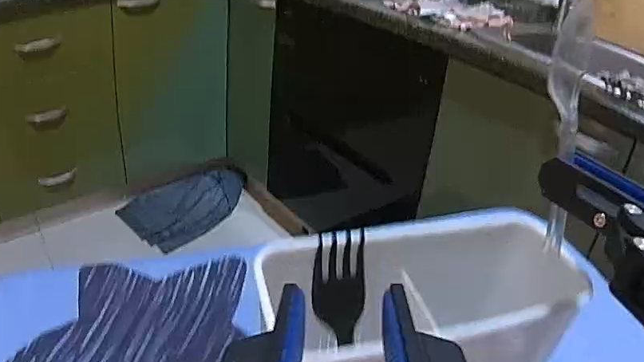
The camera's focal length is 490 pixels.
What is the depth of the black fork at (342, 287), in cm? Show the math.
Physical size ≈ 2.5 cm
Edge pixels: (311, 287), (365, 287)
Size in the image = 365 - 311 = 54 px
Distance from the camera = focal length × physical size / size in the image = 490 × 2.5 / 54 = 22.7 cm
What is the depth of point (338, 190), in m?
1.353
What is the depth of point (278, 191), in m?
1.620
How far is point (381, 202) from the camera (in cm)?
122.0
